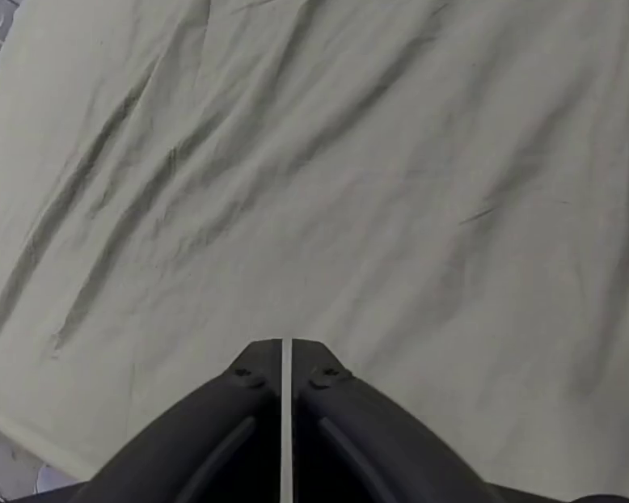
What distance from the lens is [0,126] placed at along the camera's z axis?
654 mm

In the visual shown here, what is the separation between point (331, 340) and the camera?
229 millimetres

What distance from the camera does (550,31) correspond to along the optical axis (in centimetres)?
19.6

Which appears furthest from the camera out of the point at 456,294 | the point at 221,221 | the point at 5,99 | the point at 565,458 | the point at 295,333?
the point at 5,99

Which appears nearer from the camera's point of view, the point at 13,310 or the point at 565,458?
the point at 565,458

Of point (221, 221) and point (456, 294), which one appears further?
point (221, 221)

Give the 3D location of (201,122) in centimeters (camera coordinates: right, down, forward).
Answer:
(-8.4, -9.4, 32.3)

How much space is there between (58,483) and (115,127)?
35.7 cm

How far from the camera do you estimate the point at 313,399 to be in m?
0.09

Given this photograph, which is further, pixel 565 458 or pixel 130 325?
pixel 130 325

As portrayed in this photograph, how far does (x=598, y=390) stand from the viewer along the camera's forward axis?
15.9 centimetres

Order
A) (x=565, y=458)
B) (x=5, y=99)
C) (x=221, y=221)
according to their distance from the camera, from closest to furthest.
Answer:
(x=565, y=458)
(x=221, y=221)
(x=5, y=99)

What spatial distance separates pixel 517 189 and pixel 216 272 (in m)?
0.18

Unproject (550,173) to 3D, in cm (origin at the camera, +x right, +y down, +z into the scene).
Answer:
(10.5, -3.1, 18.7)

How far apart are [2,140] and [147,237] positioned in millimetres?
506

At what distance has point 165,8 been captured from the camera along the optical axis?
16.26 inches

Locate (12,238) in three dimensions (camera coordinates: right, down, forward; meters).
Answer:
(-0.359, 0.000, 0.475)

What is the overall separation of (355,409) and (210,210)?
23.2 centimetres

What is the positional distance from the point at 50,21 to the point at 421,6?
2.464 ft

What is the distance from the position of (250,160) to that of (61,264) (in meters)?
0.24

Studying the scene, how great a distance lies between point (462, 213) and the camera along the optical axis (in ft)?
0.68

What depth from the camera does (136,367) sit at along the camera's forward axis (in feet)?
1.02

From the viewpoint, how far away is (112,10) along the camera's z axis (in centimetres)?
49.9
